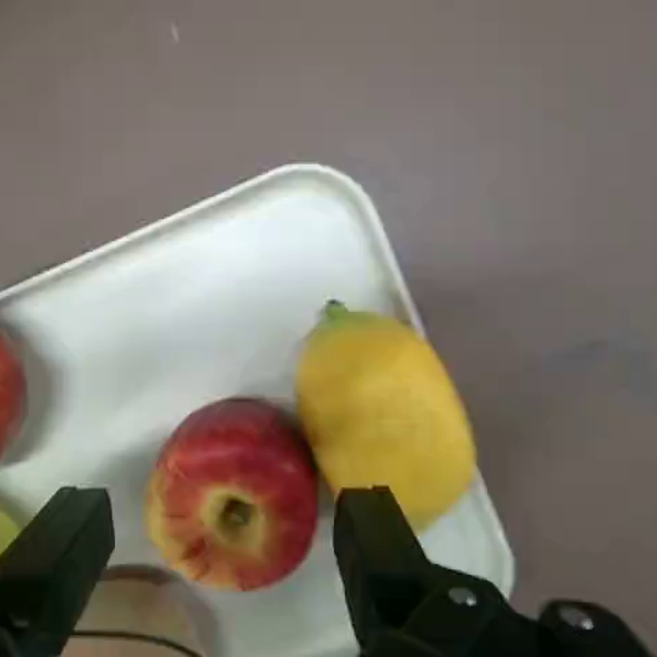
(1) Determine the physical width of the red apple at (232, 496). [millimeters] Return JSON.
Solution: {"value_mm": 63}
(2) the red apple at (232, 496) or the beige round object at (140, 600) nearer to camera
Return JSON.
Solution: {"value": "red apple"}
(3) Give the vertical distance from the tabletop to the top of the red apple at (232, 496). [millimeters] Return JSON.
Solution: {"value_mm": 58}
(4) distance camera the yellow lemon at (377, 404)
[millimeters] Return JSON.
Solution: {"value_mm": 179}
